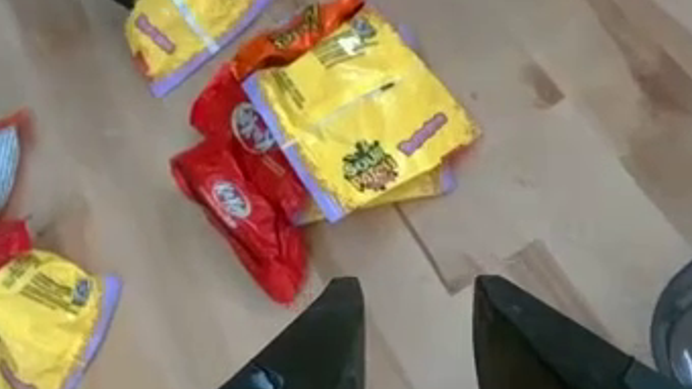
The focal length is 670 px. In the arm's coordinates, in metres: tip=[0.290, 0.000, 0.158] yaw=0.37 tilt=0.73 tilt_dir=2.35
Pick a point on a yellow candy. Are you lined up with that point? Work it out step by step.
Yellow candy: pixel (33, 339)
Going straight down, the gripper lands at: (540, 366)
Offset right in the image ≈ -0.225 m
Offset up in the image ≈ 0.014 m
Image right, in the arm's axes = (cos(yaw), sin(yaw)) = (cos(0.37), sin(0.37)) = (0.932, 0.362)
Image up, in the arm's axes = (-sin(yaw), cos(yaw)) = (-0.362, 0.932)
Move = offset right * image right + offset up * image up = -0.225 * (0.932, 0.362) + 0.014 * (-0.362, 0.932) = (-0.215, -0.068) m
New position = tip + move = (0.290, 0.000) + (-0.215, -0.068) = (0.075, -0.068) m
Distance to move = sqrt((-0.215)^2 + (-0.068)^2) = 0.225 m
Lined up (within 0.02 m)? 0.225 >= 0.02, so no
